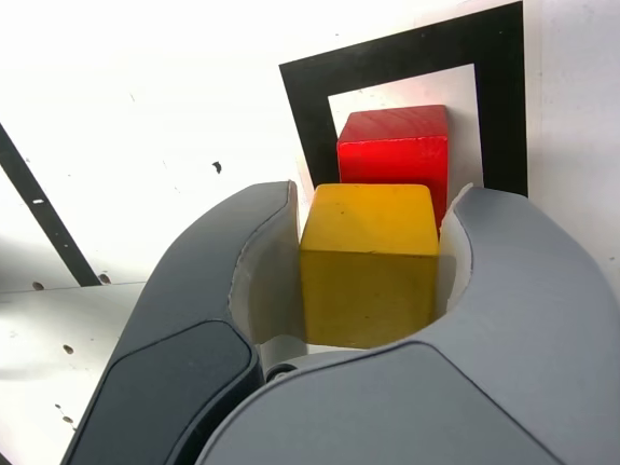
Tell me how far into the scene point (3, 333) sits, measured from the camera.
A: 68 centimeters B: 35 centimeters C: 18 centimeters

B

depth from camera for the yellow cube at (368, 258)
A: 17 centimeters B: 12 centimeters

B

The red cube at (394, 155) and point (108, 17): which one is nearer to the camera?
A: the red cube at (394, 155) B: point (108, 17)

A

Measure the straight-line distance from point (201, 206) to the red cube at (394, 155).
A: 6 centimeters B: 2 centimeters C: 12 centimeters D: 3 centimeters

C

Is the separation between point (409, 237) and the camera under 22 centimeters?
A: Yes B: No

A

